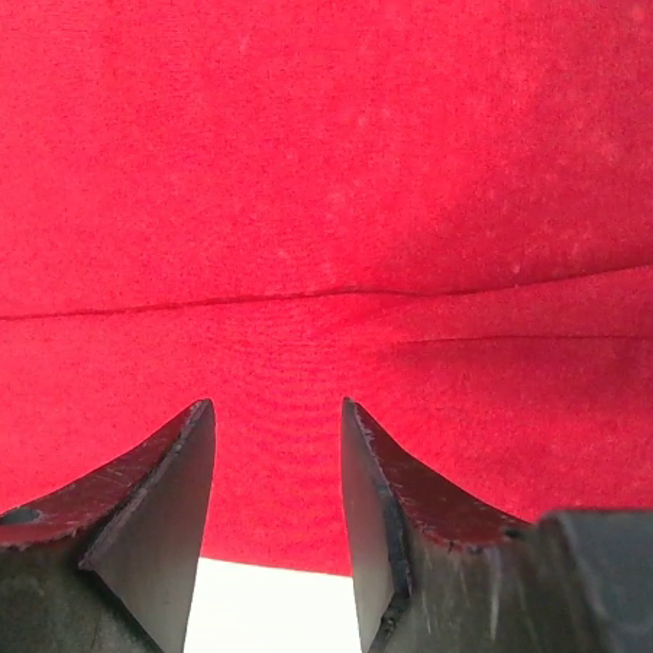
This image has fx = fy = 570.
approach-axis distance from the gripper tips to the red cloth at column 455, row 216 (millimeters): 62
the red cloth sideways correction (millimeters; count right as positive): +54
